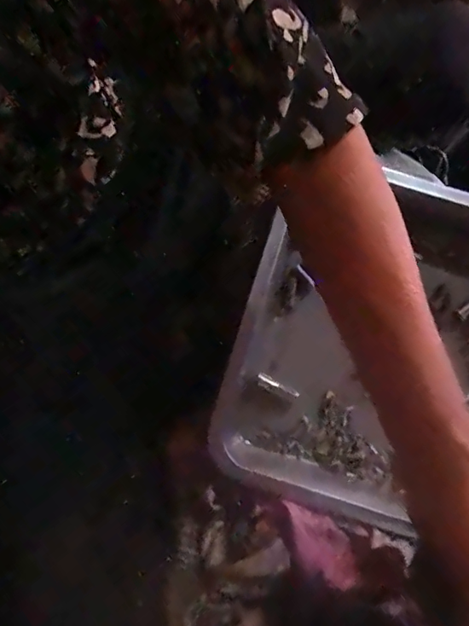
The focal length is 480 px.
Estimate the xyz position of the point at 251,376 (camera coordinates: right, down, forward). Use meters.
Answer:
(0.014, 0.054, 0.406)

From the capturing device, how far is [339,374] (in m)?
0.438

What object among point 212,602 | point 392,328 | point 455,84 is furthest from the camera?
point 455,84

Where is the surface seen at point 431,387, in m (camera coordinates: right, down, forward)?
(0.111, 0.042, 0.272)

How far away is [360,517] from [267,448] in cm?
9.1

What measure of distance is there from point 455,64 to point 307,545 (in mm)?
583

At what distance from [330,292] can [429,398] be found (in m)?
0.087

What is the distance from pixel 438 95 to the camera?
25.19 inches

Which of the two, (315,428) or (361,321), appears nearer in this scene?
(361,321)

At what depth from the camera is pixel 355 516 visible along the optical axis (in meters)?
0.373

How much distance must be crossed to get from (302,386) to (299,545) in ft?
0.421

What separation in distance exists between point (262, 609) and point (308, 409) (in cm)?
15.7

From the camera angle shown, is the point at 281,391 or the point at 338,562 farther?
the point at 281,391

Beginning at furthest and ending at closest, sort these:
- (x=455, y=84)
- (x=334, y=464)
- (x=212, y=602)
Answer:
(x=455, y=84) → (x=334, y=464) → (x=212, y=602)

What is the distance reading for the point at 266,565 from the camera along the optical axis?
13.71 inches

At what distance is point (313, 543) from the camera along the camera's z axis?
1.188 ft

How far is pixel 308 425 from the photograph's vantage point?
1.381ft

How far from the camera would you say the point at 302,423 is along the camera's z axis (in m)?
0.422

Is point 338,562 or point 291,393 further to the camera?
point 291,393

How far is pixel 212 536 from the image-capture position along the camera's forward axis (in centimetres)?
37.1

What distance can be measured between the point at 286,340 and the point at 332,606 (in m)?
0.209

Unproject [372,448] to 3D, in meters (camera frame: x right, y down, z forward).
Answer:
(0.120, 0.118, 0.420)

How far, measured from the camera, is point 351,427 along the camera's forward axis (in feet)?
1.390
